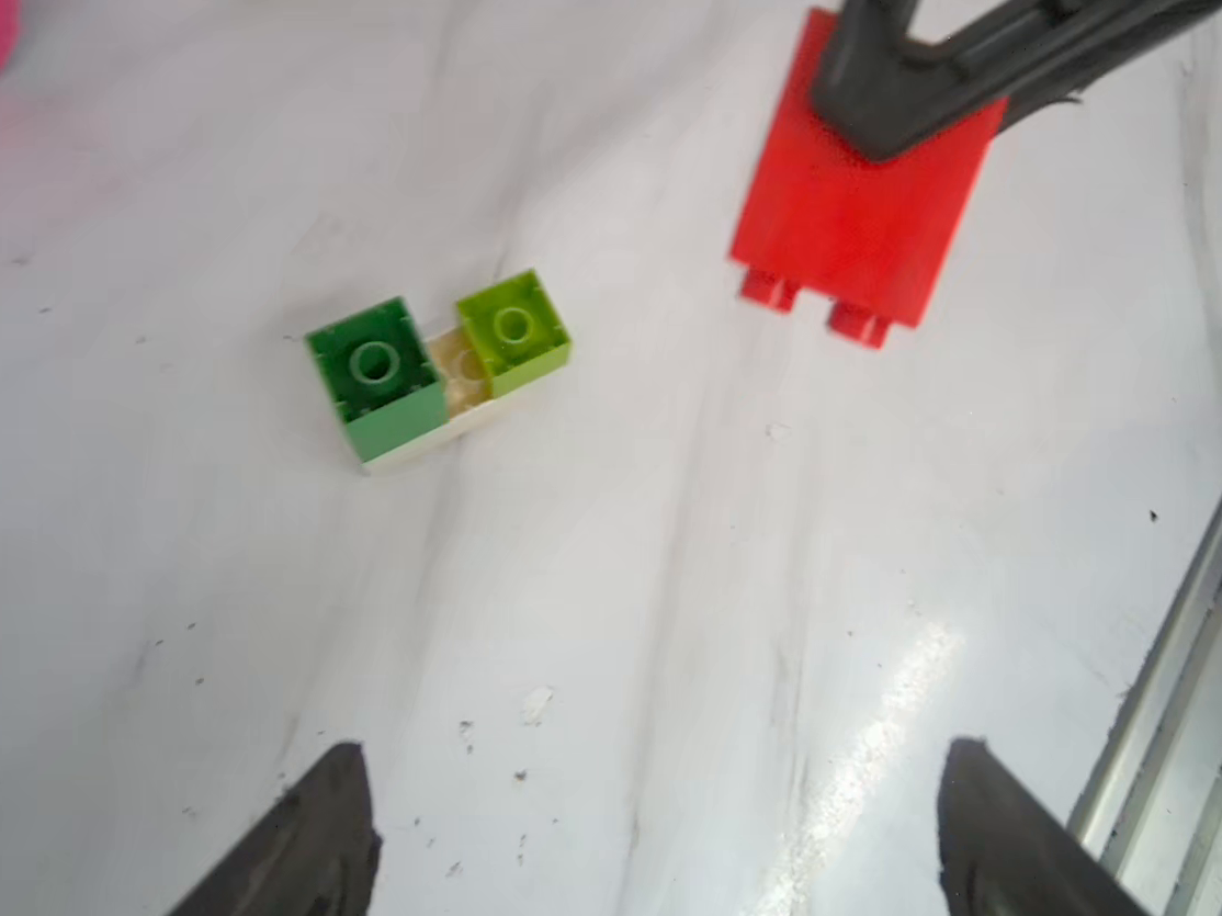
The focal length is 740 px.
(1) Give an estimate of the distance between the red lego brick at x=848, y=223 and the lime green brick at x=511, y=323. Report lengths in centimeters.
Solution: 17.2 cm.
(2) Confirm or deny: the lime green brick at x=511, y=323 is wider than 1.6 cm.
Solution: Yep.
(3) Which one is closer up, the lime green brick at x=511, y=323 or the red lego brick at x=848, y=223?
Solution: The red lego brick.
